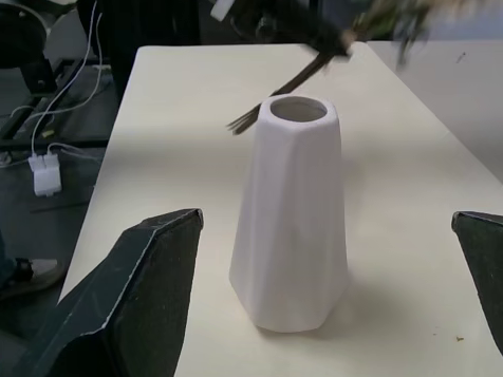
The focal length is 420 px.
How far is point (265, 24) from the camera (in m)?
0.32
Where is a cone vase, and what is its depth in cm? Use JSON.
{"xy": [289, 214], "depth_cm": 21.9}
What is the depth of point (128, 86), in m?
0.57
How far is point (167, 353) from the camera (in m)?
0.08
